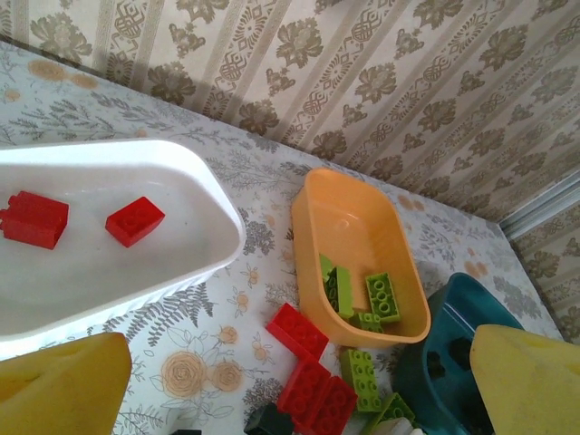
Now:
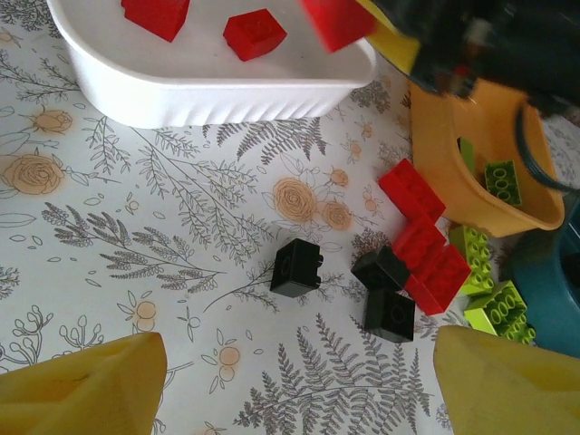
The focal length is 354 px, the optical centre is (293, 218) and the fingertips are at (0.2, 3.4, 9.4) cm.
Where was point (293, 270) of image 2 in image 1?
out of view
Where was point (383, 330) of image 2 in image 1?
out of view
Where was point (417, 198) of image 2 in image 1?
[299, 339]
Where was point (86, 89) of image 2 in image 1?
out of view
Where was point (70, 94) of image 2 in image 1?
out of view
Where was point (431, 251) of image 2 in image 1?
[317, 389]
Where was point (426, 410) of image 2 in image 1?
out of view
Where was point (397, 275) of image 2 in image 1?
[281, 433]
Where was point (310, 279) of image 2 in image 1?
out of view
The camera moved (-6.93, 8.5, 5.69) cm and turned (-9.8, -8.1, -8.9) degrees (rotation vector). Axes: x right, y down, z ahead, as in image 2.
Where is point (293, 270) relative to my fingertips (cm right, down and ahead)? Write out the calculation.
Same point in image 1: out of view, so can't triangulate
Depth ~ 22.7 cm
Right of the camera = (x - centre x) * depth / focal length = (293 - 293) * 22.7 / 354 = 0.0 cm
Down from the camera = (y - centre y) * depth / focal length = (270 - 218) * 22.7 / 354 = 3.3 cm
Offset = (right, down, depth) - fingertips = (0.0, 3.3, 22.7) - (0.2, 3.4, 9.4) = (-0.2, -0.1, 13.3) cm
Between the fingers? no
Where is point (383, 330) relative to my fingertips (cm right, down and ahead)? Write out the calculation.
Same point in image 1: out of view, so can't triangulate
Depth ~ 25.4 cm
Right of the camera = (x - centre x) * depth / focal length = (383 - 293) * 25.4 / 354 = 6.5 cm
Down from the camera = (y - centre y) * depth / focal length = (330 - 218) * 25.4 / 354 = 8.0 cm
Offset = (right, down, depth) - fingertips = (6.5, 8.0, 25.4) - (0.2, 3.4, 9.4) = (6.3, 4.6, 16.0) cm
Between the fingers? no
